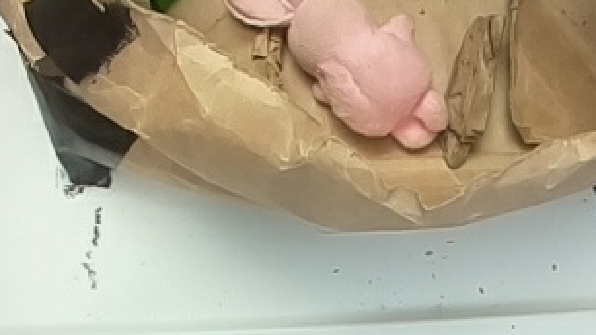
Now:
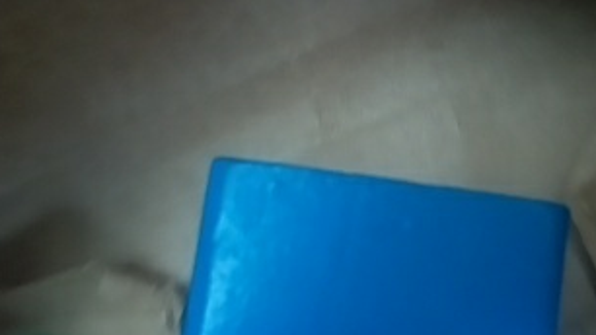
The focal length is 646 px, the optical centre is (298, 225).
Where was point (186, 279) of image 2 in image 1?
out of view
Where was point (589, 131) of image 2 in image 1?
out of view
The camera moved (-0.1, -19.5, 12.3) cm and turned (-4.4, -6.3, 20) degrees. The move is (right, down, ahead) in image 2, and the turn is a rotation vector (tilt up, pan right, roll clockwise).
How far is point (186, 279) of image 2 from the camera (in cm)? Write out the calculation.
Match in image 1: out of view, so can't triangulate
Depth ~ 16.2 cm
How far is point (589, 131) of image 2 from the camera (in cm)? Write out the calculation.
Match in image 1: out of view, so can't triangulate
Depth ~ 14.6 cm
